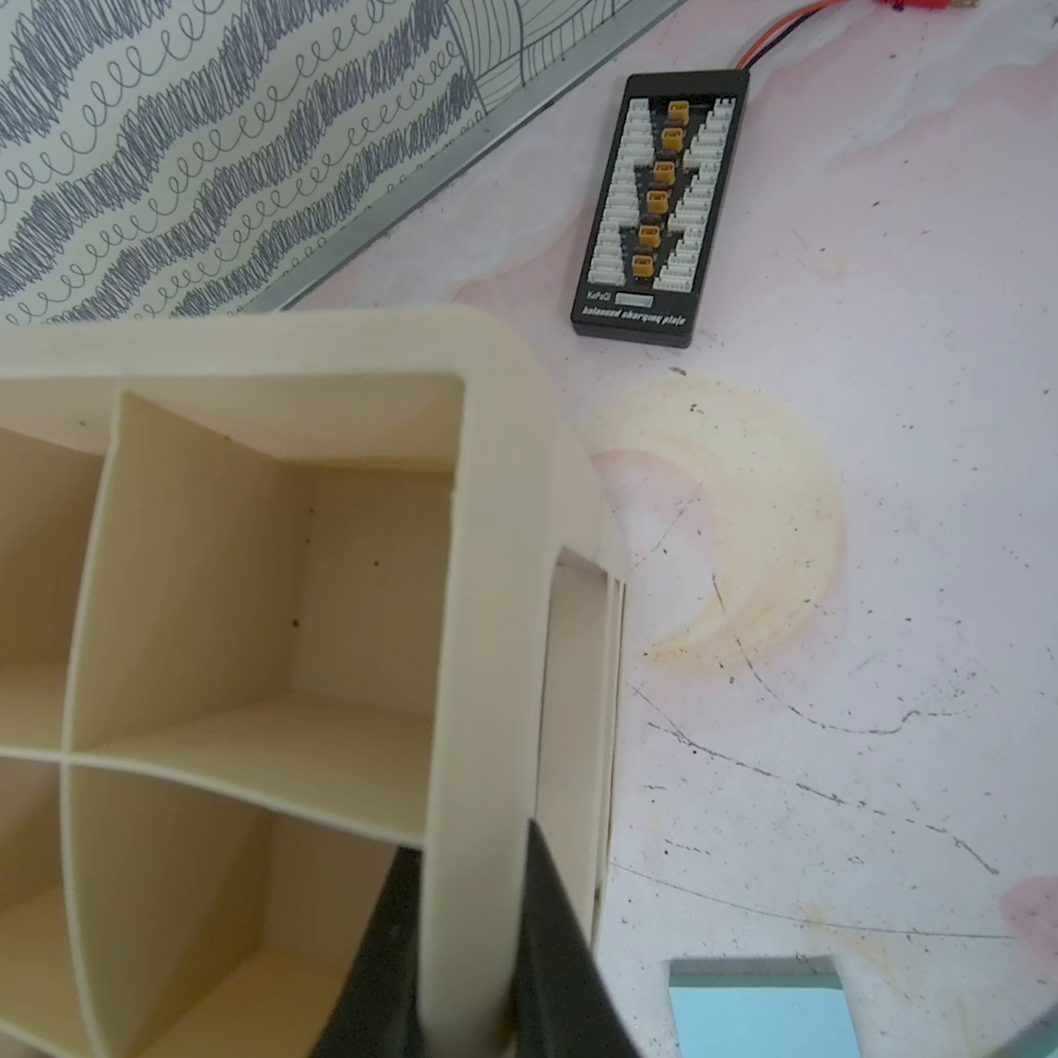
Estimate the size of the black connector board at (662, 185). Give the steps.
Actual size ~ 14.8 cm
Edge pixels: (628, 339), (689, 71)
Size in the image = sqrt((689 - 628)**2 + (339 - 71)**2) = 275 px
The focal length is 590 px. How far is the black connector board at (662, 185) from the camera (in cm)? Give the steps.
Depth = focal length * actual size / size in the image = 590 * 14.8 / 275 = 31.8 cm
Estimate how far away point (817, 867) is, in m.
0.283
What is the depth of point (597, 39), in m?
0.391
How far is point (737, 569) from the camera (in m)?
0.312
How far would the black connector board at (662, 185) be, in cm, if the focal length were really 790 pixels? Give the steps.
Depth = focal length * actual size / size in the image = 790 * 14.8 / 275 = 42.5 cm
